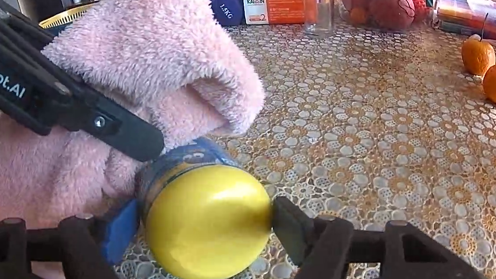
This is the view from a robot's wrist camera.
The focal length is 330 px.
Operator: Which side should I shove the towel at (151, 46) from, right or left, so it slides out of the frame across the closer side edge?
Robot: right
Operator: Should the operator aim the camera further right or left to push the towel at (151, 46) out of the frame sooner?
Robot: right
